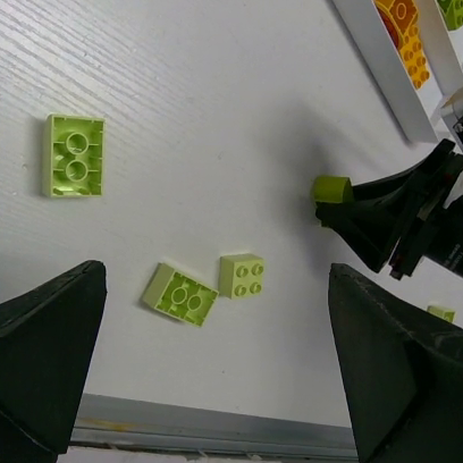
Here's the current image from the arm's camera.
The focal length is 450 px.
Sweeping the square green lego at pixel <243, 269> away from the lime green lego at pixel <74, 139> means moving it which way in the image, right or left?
Right.

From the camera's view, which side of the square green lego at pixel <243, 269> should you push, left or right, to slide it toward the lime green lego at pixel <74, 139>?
Right.

